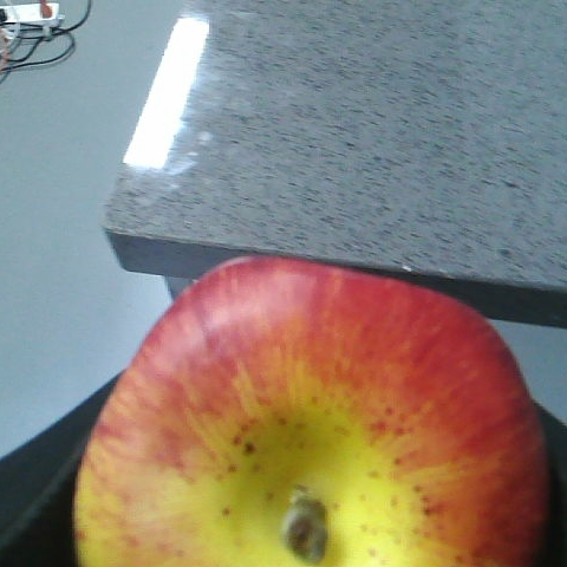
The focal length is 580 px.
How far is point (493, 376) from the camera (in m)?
0.08
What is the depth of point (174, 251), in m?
0.31
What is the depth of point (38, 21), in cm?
172.5
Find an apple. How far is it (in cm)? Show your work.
Position in the image: (315, 427)
Opposite edges: (100, 412), (534, 412)
Size in pixels = 534 - 100 = 434 px
True size ≈ 6.1 cm
Depth = focal length · true size / size in pixels = 580 · 6.1 / 434 = 8.2 cm
